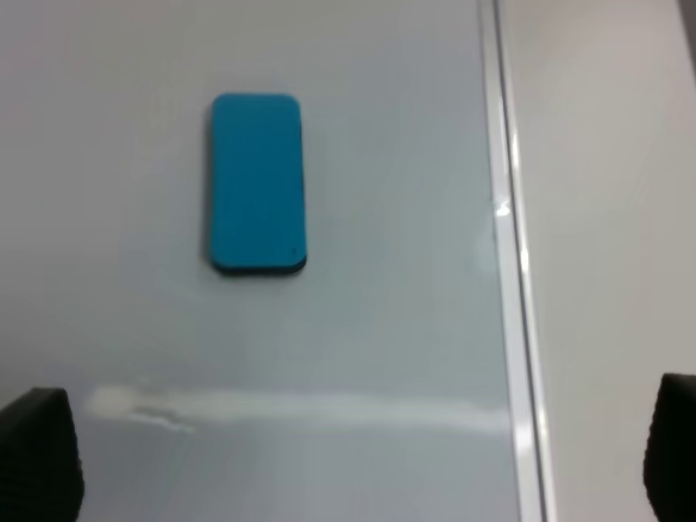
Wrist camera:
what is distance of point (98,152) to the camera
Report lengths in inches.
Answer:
Around 17.0in.
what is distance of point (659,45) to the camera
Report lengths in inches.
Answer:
Around 20.5in.
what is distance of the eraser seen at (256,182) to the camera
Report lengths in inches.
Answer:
Around 15.9in.
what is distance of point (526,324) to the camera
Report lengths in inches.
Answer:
Around 16.3in.
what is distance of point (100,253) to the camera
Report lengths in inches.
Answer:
Around 15.8in.
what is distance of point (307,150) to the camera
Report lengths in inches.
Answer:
Around 17.7in.
